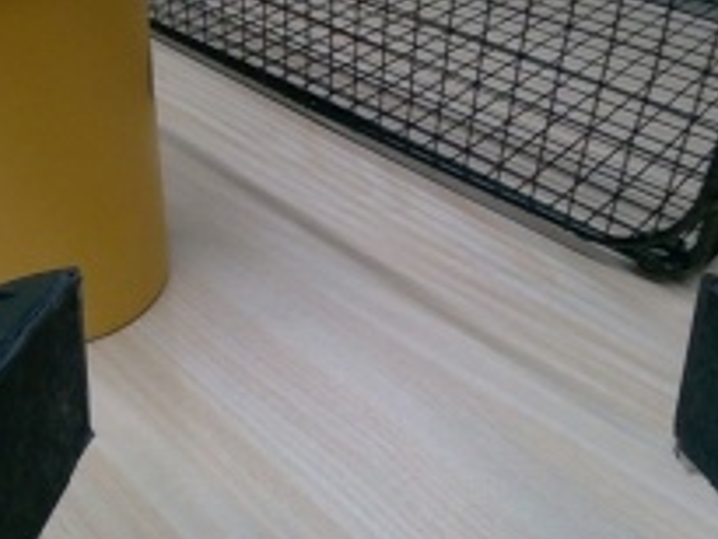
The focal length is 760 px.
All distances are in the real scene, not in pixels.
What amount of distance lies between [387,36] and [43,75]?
8.78 inches

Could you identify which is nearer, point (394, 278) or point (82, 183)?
point (82, 183)

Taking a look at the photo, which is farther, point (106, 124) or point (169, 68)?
point (169, 68)

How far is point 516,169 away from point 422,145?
0.114 feet

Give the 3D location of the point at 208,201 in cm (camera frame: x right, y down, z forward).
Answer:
(-5.4, -2.4, 26.7)

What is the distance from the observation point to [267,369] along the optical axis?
21.1 centimetres

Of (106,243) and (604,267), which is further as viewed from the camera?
(604,267)

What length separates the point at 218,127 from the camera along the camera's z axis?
30.3 centimetres

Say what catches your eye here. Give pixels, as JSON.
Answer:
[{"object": "basket", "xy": [597, 26]}]

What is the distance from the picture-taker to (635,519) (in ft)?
0.588

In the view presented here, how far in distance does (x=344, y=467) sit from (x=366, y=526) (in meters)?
0.016

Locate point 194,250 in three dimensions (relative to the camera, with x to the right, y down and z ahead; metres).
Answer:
(-0.054, -0.006, 0.248)

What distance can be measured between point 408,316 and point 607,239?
0.067 meters

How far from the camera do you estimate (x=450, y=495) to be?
18.3 centimetres

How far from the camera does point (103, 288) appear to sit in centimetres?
20.7

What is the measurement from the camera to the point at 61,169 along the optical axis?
0.174 metres

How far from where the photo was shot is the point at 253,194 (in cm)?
27.0

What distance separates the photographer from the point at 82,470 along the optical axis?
0.609 feet
